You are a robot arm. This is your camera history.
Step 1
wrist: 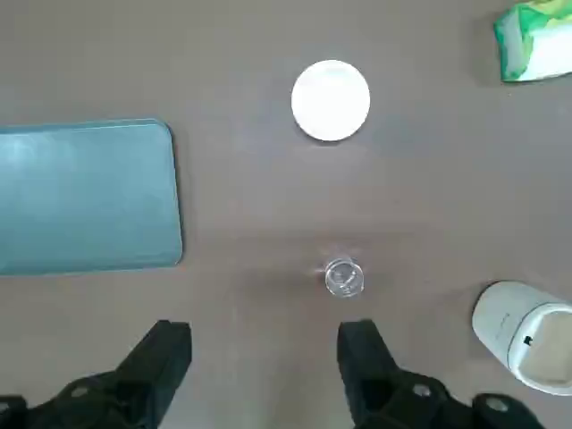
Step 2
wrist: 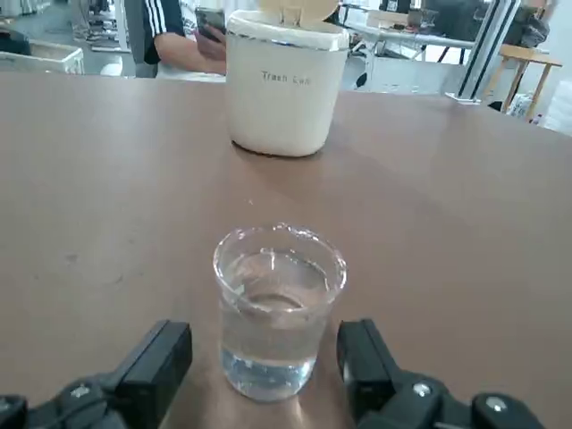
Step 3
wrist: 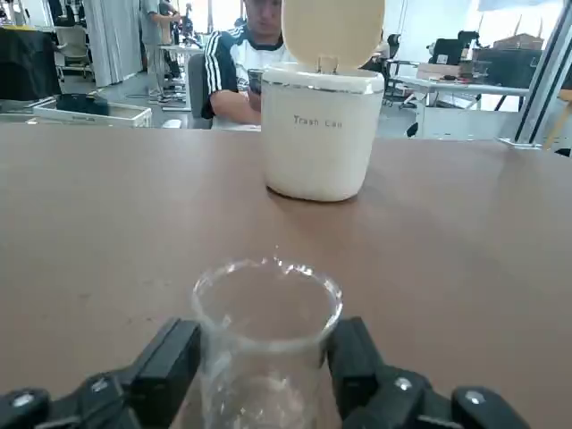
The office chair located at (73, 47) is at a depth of 5454mm.
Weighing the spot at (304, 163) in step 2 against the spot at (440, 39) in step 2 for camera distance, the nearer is the spot at (304, 163) in step 2.
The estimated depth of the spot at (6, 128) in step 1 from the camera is 565mm.
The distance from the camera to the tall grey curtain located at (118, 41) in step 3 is 5525mm.
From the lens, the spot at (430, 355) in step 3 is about 209mm away.
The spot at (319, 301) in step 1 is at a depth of 617mm.
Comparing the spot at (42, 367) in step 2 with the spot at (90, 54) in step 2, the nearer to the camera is the spot at (42, 367) in step 2.
